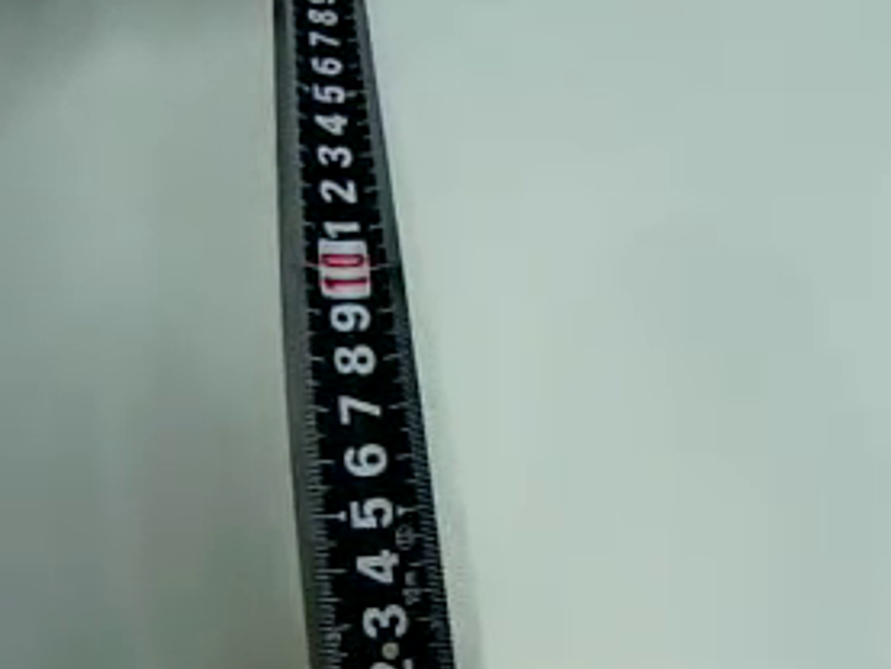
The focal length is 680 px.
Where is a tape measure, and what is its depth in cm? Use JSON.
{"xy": [361, 448], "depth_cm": 12.7}
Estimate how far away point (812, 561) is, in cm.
13.5
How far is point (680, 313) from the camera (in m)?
0.150
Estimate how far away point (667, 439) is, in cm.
14.2
